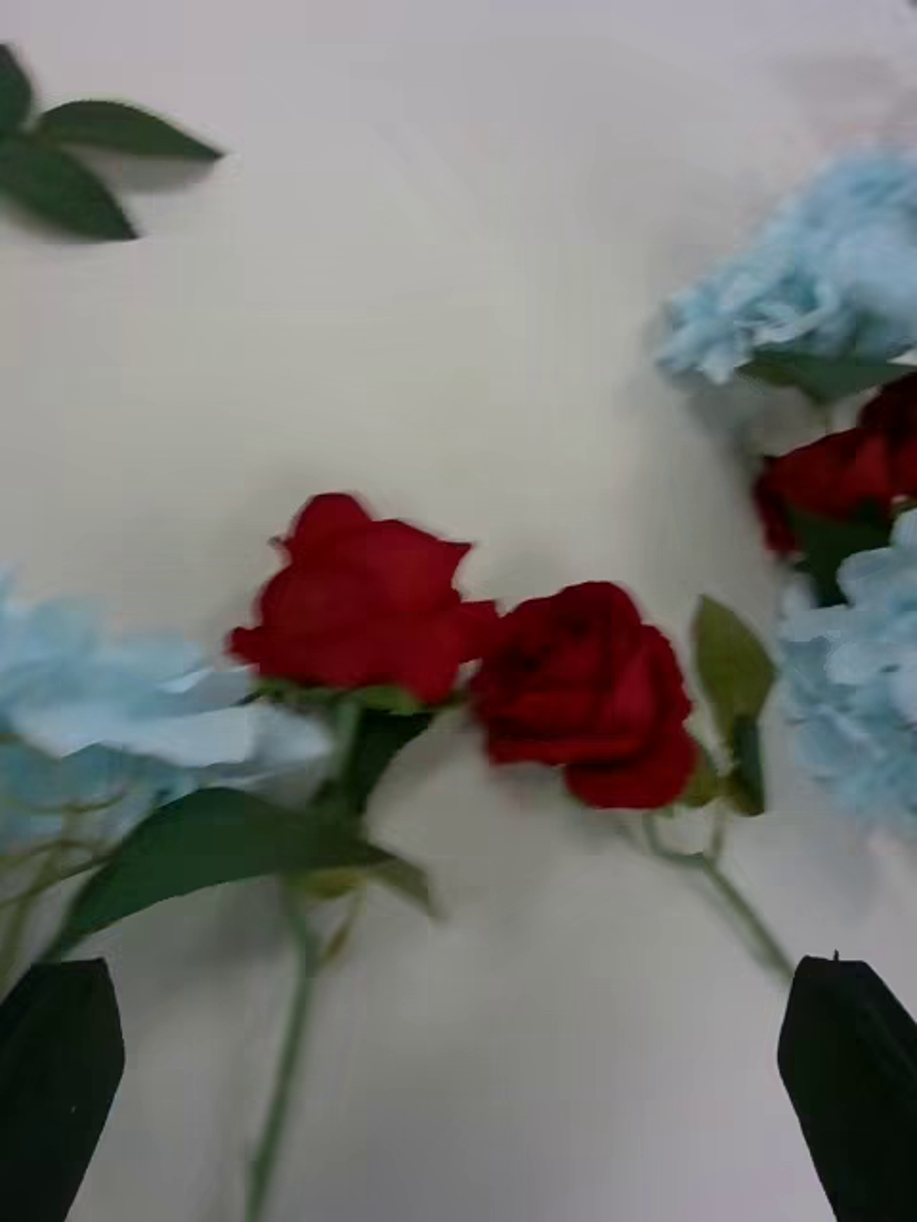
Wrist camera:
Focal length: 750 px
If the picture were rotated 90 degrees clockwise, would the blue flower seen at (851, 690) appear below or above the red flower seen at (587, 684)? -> Below.
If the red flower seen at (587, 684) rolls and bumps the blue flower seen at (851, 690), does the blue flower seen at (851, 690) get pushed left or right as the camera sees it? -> Right.
